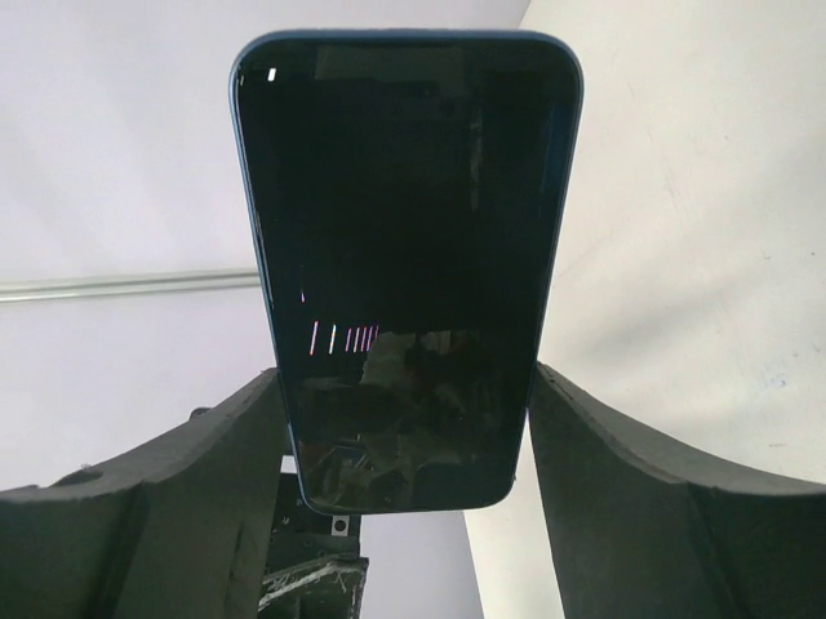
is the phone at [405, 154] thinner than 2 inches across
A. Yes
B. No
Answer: B
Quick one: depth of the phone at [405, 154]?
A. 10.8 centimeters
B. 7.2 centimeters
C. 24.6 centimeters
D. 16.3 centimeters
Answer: A
